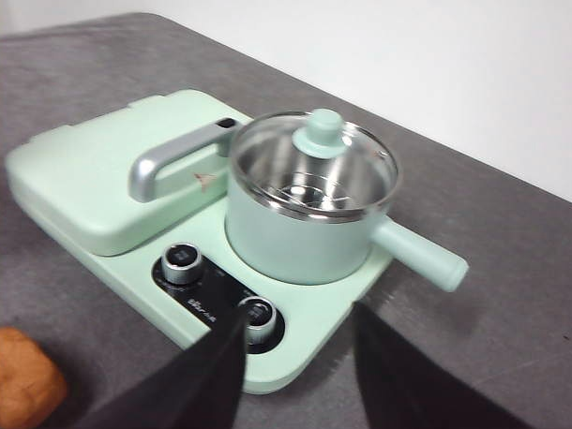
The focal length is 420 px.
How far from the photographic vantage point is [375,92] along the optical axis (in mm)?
779

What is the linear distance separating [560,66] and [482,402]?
67.8cm

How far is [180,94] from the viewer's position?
0.564 meters

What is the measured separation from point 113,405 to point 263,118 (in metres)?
0.361

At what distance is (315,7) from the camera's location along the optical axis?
0.774 m

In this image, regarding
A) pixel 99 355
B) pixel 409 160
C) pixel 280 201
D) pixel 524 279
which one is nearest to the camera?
pixel 280 201

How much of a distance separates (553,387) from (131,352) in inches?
15.77

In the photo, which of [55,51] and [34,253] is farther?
[55,51]

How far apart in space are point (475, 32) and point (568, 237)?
0.334 metres

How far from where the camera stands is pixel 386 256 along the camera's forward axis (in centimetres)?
43.3

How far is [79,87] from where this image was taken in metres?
0.703

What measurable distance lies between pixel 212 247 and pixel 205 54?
1.969 feet

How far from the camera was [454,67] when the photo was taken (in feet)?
2.232

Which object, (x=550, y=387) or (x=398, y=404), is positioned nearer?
(x=398, y=404)

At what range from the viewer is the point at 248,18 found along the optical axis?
2.847 feet

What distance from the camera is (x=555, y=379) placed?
0.412 meters

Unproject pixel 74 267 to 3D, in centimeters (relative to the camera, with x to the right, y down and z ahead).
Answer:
(-21.4, 5.4, 43.7)

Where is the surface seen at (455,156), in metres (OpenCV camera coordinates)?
(0.289, -0.099, 0.715)

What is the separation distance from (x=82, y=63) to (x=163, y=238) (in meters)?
0.527

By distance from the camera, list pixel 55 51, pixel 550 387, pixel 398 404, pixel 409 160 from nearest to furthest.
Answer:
pixel 398 404 → pixel 550 387 → pixel 409 160 → pixel 55 51

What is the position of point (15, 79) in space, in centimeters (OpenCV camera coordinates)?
(-43.3, -21.7, 69.3)

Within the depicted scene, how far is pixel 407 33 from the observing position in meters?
0.700

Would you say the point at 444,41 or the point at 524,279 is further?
the point at 444,41
